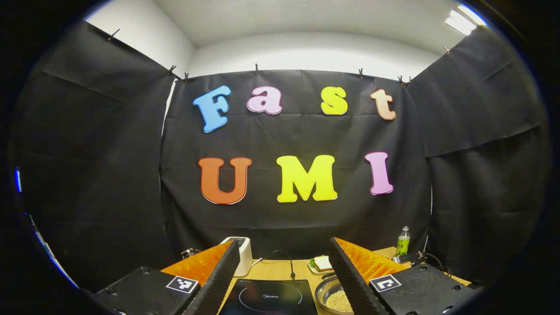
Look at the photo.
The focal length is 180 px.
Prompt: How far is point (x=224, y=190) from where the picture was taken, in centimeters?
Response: about 94.6 centimeters

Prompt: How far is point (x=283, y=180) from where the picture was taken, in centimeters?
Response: about 97.5 centimeters

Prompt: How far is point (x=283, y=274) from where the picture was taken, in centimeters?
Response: about 61.4 centimeters

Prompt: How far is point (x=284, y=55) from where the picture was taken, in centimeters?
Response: about 167.5 centimeters

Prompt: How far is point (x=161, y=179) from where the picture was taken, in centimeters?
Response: about 90.3 centimeters

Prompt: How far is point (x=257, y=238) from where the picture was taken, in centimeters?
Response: about 87.8 centimeters

